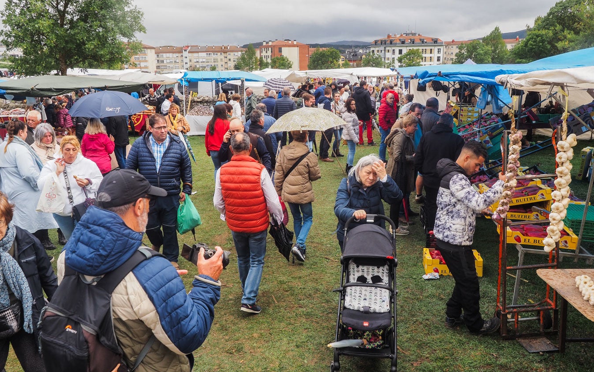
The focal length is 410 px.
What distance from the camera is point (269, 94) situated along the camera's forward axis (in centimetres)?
1342

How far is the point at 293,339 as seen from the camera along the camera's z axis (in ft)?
13.6

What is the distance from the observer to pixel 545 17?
154 feet

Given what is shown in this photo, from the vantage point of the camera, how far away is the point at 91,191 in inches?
194

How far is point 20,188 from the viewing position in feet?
17.4

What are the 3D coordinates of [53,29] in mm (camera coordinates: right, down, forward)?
(-13513, -8697, 23000)

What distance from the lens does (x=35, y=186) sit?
17.5ft

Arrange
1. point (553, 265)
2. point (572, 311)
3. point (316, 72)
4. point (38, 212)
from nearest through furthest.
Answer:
1. point (553, 265)
2. point (572, 311)
3. point (38, 212)
4. point (316, 72)

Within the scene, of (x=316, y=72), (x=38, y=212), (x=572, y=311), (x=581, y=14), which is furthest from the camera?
(x=581, y=14)

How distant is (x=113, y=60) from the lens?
2551 cm

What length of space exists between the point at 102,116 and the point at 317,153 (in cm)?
728

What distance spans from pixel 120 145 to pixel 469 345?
334 inches

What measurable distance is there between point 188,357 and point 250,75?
19.0 meters

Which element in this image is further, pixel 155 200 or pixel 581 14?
pixel 581 14

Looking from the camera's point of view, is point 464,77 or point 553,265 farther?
point 464,77

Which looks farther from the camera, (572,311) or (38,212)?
(38,212)

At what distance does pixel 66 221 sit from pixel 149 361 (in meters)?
3.90

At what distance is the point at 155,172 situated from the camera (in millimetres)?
5079

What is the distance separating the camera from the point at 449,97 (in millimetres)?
13833

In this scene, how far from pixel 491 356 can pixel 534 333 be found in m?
0.54

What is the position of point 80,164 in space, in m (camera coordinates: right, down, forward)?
(-2.54, -0.25, 4.88)

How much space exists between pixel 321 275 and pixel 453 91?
481 inches

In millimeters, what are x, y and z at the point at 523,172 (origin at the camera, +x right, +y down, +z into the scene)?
(3866, -223, 7033)
